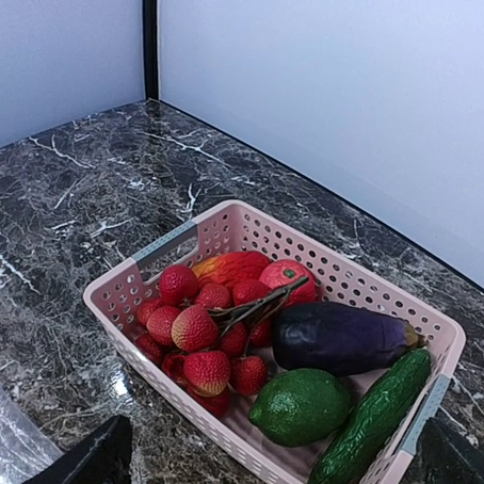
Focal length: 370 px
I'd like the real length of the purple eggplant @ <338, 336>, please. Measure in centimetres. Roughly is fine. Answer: Estimated 13 cm.
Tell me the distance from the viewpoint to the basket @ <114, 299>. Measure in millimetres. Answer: Roughly 321 mm.
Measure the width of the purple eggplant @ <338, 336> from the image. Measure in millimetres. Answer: 64 mm wide.
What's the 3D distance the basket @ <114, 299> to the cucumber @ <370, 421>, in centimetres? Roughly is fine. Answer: It's about 25 cm.
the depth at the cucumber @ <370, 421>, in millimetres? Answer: Estimated at 269 mm.
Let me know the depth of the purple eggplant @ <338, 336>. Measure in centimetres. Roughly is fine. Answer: That's 31 cm.
